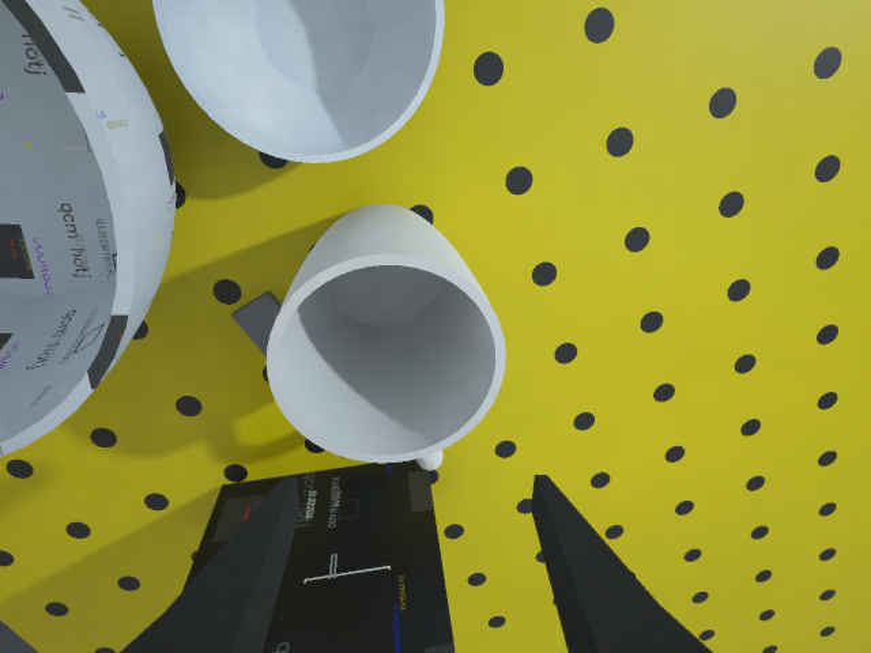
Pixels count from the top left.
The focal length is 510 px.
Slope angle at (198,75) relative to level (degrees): 82
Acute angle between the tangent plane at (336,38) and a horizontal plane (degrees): 0
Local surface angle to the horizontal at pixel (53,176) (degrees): 0
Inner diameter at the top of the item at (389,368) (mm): 69
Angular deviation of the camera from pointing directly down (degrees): 26
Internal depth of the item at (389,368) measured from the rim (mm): 95
